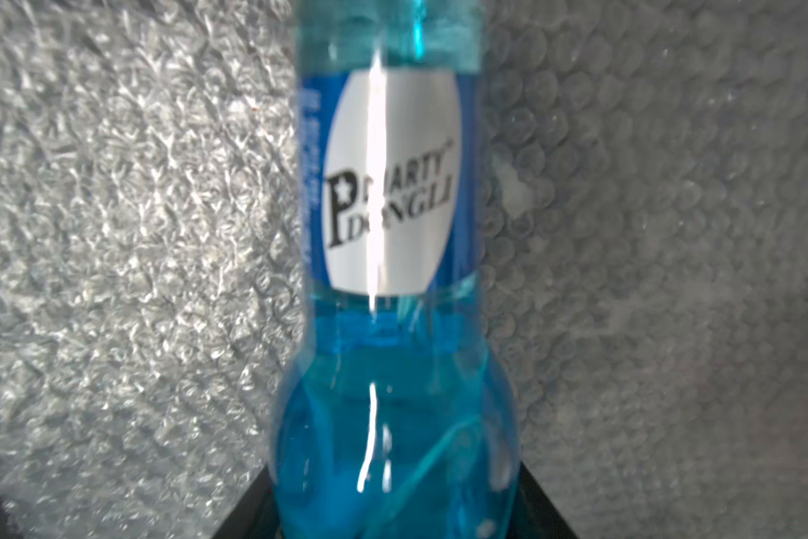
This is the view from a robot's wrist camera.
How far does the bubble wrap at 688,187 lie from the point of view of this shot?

130 mm.

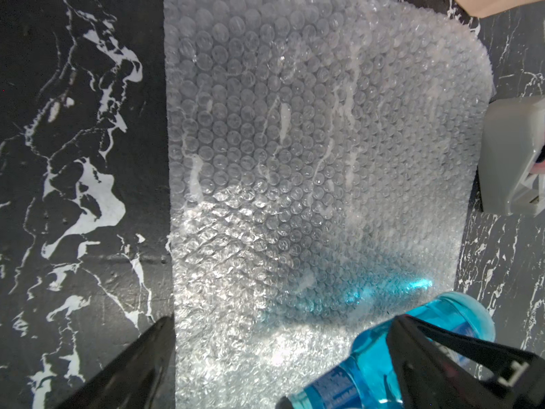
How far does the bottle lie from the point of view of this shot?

156 mm.

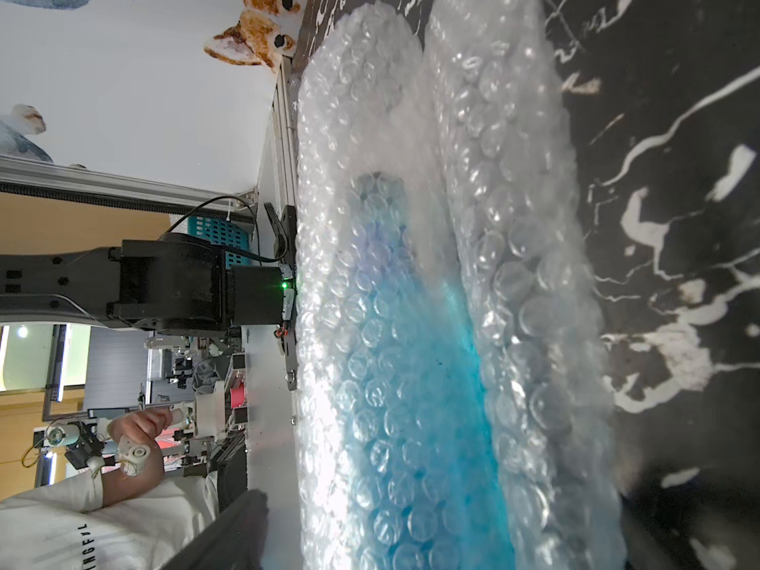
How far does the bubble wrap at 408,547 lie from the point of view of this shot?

103 mm.

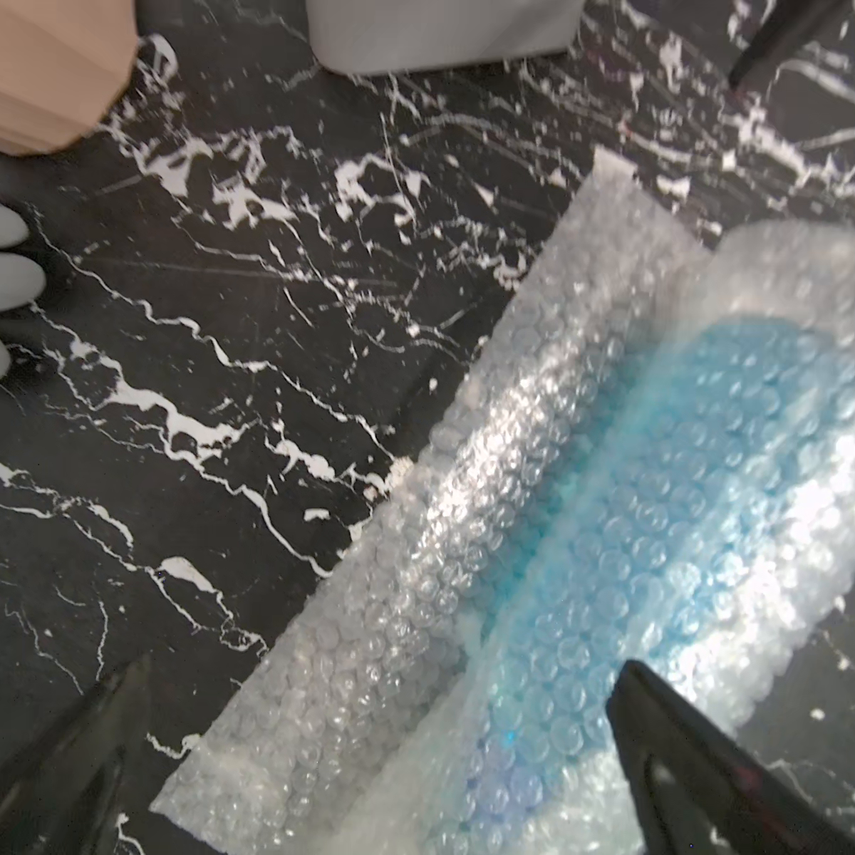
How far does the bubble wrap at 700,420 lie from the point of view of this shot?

162 mm.

